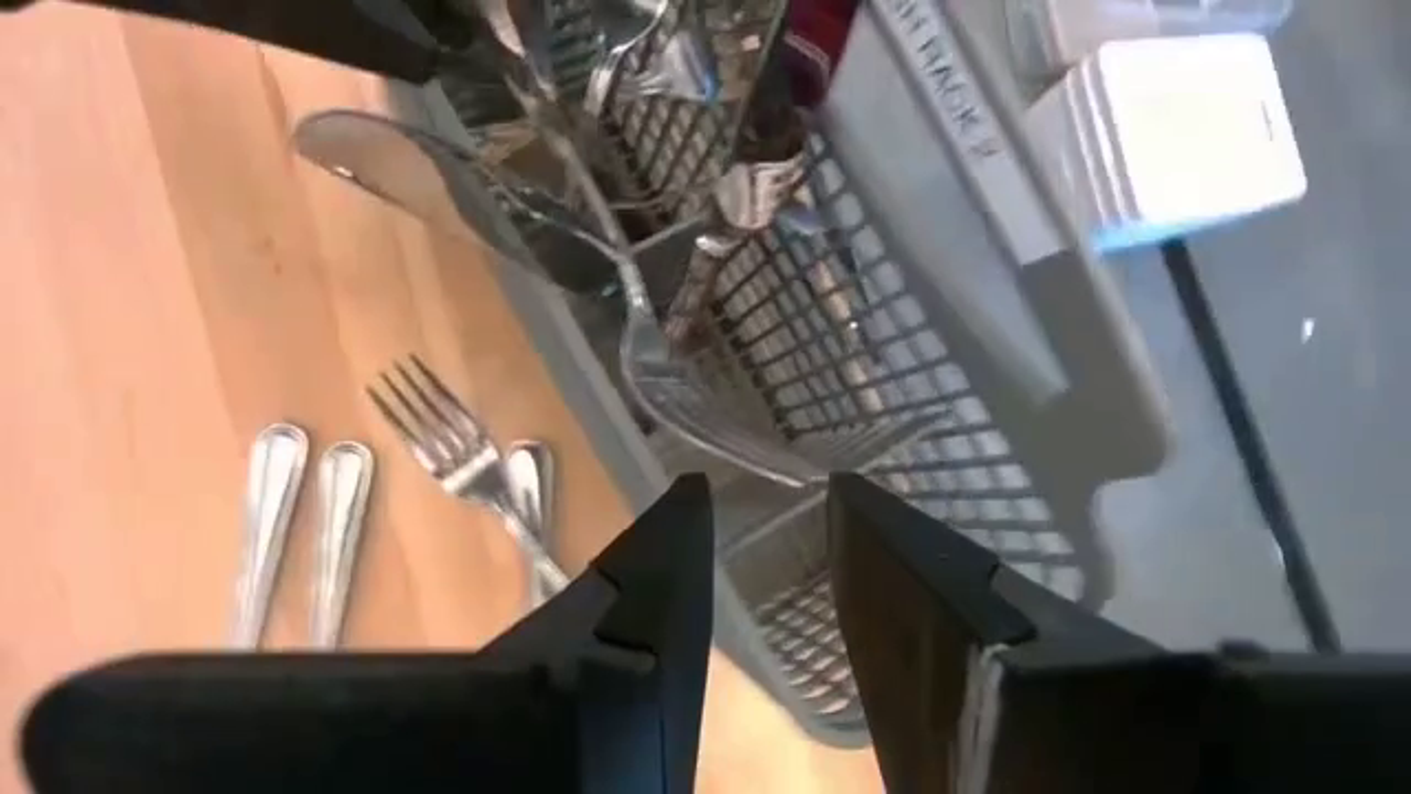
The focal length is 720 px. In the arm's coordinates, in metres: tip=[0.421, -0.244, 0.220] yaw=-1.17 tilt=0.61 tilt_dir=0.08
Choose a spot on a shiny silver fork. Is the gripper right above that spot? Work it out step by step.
Shiny silver fork: pixel (444, 433)
Spot straight below the gripper: (619, 539)
Offset right in the picture ≈ -0.079 m
Offset up in the picture ≈ 0.045 m
Picture right, in the arm's axes = (cos(yaw), sin(yaw)) = (cos(-1.17), sin(-1.17)) = (0.390, -0.921)
Picture up, in the arm's axes = (-sin(yaw), cos(yaw)) = (0.921, 0.390)
Move = offset right · picture right + offset up · picture up = -0.079 · (0.390, -0.921) + 0.045 · (0.921, 0.390) = (0.011, 0.090) m
New position = tip + move = (0.421, -0.244) + (0.011, 0.090) = (0.432, -0.154) m
Distance to move = √(0.011² + 0.090²) = 0.091 m
Lined up (within 0.02 m)? 0.091 ≥ 0.02, so no
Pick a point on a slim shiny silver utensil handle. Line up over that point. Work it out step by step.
Slim shiny silver utensil handle: pixel (281, 442)
Spot straight below the gripper: (619, 539)
Offset right in the picture ≈ -0.142 m
Offset up in the picture ≈ 0.037 m
Picture right, in the arm's axes = (cos(yaw), sin(yaw)) = (cos(-1.17), sin(-1.17)) = (0.390, -0.921)
Picture up, in the arm's axes = (-sin(yaw), cos(yaw)) = (0.921, 0.390)
Move = offset right · picture right + offset up · picture up = -0.142 · (0.390, -0.921) + 0.037 · (0.921, 0.390) = (-0.021, 0.145) m
New position = tip + move = (0.421, -0.244) + (-0.021, 0.145) = (0.400, -0.099) m
Distance to move = √((-0.021)² + 0.145²) = 0.147 m
Lined up before moving (within 0.02 m)? 0.147 ≥ 0.02, so no
